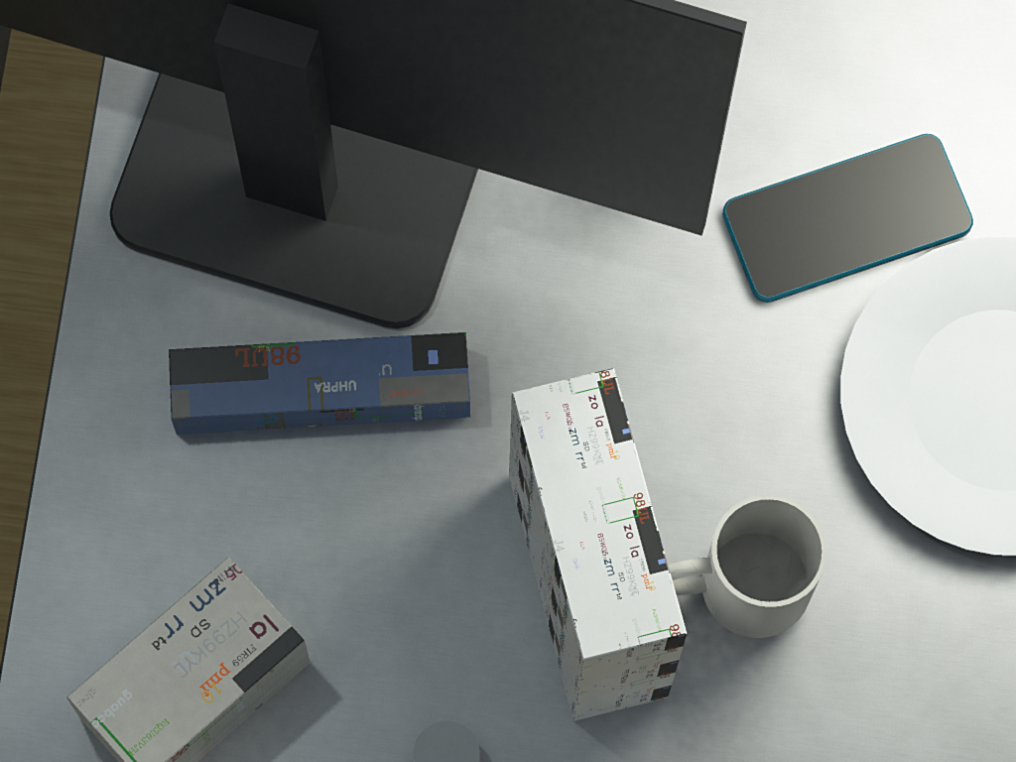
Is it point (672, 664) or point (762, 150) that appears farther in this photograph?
point (762, 150)

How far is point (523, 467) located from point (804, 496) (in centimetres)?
22.7

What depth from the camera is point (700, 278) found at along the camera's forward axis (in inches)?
84.95

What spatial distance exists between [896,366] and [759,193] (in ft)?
0.476

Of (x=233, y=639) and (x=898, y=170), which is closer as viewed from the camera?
(x=233, y=639)

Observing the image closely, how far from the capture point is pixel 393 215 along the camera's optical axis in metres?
2.157

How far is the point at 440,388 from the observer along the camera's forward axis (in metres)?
2.096

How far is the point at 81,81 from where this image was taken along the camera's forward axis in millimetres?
3063

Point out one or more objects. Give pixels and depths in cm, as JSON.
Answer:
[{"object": "monitor", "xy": [405, 82], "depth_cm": 194.4}]

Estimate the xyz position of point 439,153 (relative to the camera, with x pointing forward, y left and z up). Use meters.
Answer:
(2.044, 0.042, 0.140)

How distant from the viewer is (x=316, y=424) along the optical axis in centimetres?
212.2

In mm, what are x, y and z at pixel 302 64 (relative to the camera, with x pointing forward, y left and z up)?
(1897, 118, 181)

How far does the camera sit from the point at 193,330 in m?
2.145

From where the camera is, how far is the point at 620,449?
192.0 cm

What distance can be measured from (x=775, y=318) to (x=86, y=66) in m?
1.104

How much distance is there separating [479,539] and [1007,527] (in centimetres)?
33.4

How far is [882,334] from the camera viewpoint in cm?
213.4
